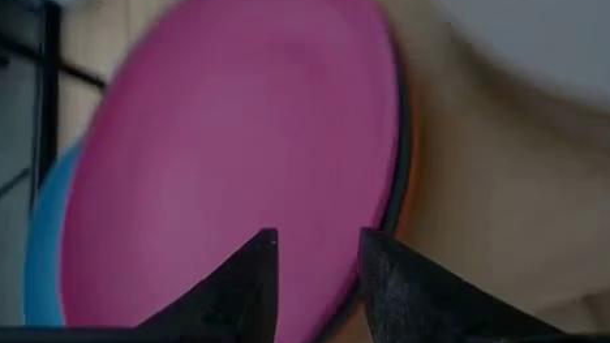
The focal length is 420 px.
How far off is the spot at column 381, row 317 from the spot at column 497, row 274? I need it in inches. 3.2 in
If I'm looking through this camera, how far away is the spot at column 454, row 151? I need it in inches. 6.6 in
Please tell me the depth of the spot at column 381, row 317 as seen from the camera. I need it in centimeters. 8.8 cm
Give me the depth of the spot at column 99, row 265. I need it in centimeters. 22.2 cm
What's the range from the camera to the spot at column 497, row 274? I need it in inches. 5.9 in
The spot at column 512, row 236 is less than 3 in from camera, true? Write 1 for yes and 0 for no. 0
